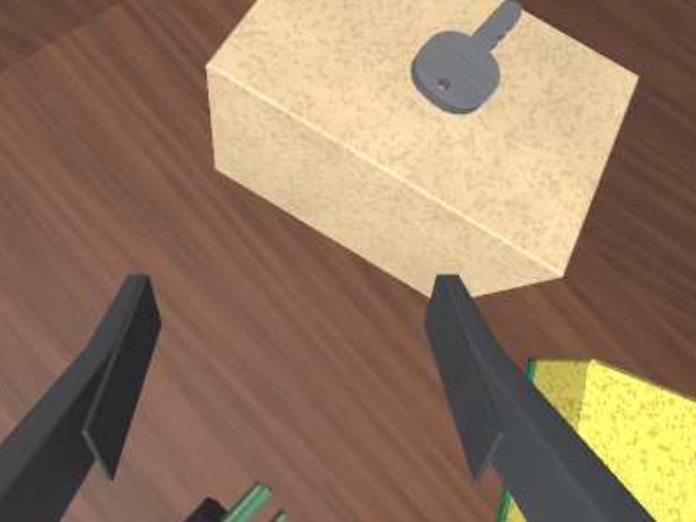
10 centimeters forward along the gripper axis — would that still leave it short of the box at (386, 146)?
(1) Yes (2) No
(2) No
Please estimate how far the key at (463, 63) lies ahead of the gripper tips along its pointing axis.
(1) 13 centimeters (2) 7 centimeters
(2) 7 centimeters
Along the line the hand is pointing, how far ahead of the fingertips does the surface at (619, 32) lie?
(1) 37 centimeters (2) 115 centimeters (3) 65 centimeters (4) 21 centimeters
(4) 21 centimeters
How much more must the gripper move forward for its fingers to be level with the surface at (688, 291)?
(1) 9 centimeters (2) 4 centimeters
(1) 9 centimeters
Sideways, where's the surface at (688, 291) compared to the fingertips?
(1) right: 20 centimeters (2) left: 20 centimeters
(1) right: 20 centimeters
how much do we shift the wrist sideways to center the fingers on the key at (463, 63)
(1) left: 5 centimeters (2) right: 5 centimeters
(2) right: 5 centimeters
